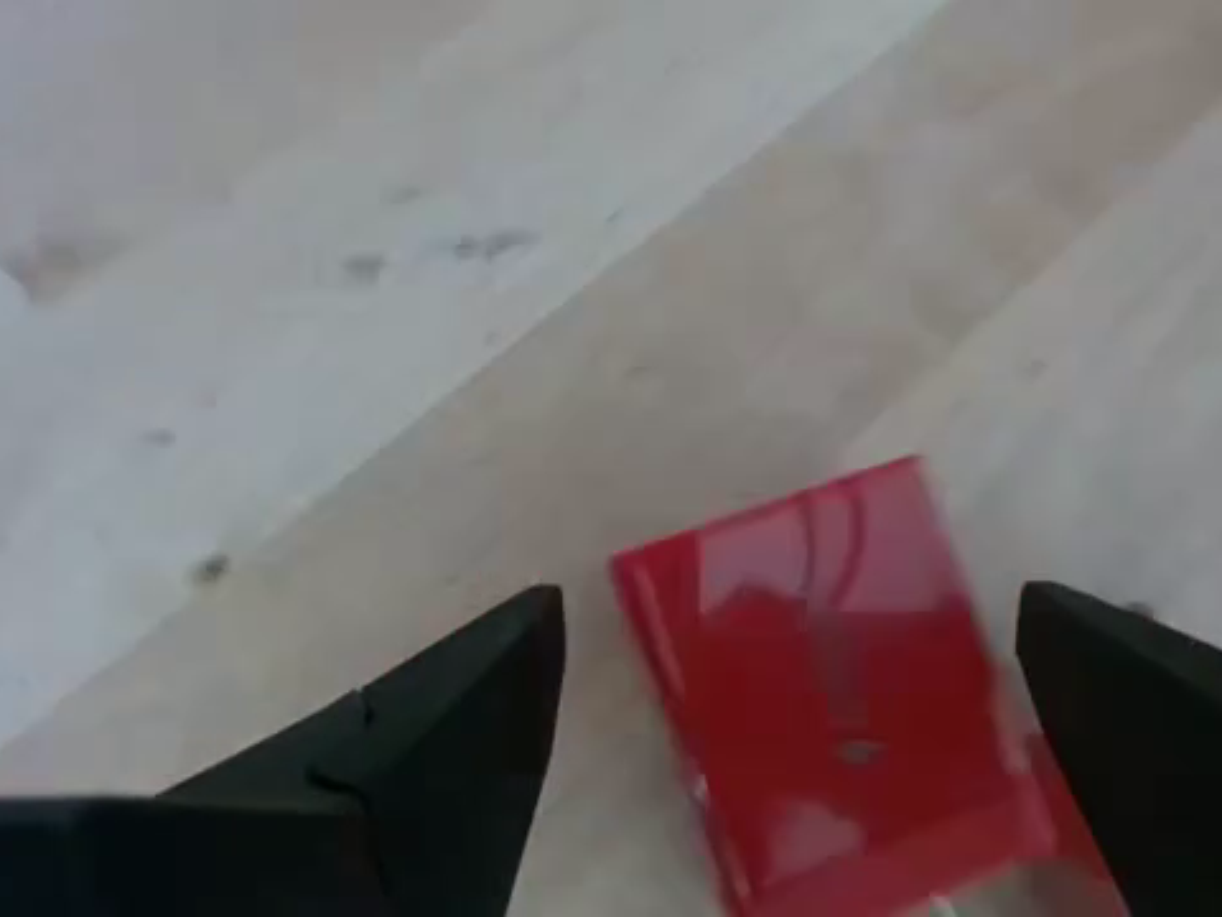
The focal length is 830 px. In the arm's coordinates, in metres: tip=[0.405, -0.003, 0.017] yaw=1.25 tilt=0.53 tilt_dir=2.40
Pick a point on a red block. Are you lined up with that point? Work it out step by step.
Red block: pixel (846, 676)
Spot straight below the gripper: (788, 610)
Gap right in the picture ≈ 0.007 m
Gap up in the picture ≈ -0.008 m
Picture right, in the arm's axes = (cos(yaw), sin(yaw)) = (cos(1.25), sin(1.25)) = (0.315, 0.949)
Picture up, in the arm's axes = (-sin(yaw), cos(yaw)) = (-0.949, 0.315)
Move = gap right * picture right + gap up * picture up = 0.007 * (0.315, 0.949) + (-0.008) * (-0.949, 0.315) = (0.010, 0.004) m
Goal = tip + move = (0.405, -0.003) + (0.010, 0.004) = (0.415, 0.001) m
Distance to move = sqrt(0.010^2 + 0.004^2) = 0.011 m
Lined up (within 0.02 m)? 0.011 < 0.02, so yes
